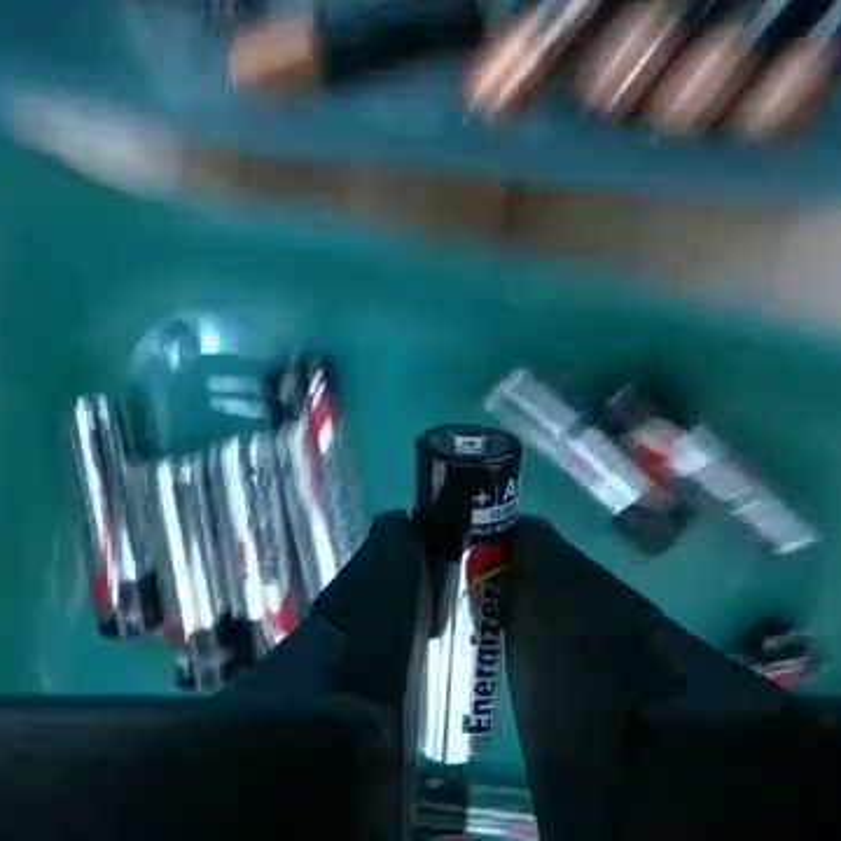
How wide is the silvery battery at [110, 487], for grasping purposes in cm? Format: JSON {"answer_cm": 1.4}
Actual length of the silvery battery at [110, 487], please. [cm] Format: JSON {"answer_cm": 5.0}
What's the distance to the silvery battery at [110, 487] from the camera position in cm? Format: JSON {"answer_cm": 15.3}
